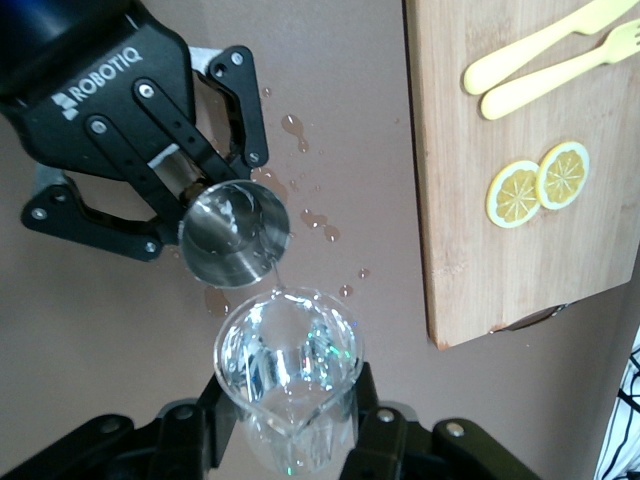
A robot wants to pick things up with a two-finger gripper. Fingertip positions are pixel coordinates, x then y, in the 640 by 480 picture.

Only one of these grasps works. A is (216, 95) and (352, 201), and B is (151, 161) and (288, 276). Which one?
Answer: B

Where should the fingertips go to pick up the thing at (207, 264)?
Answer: [[157, 231], [306, 206]]

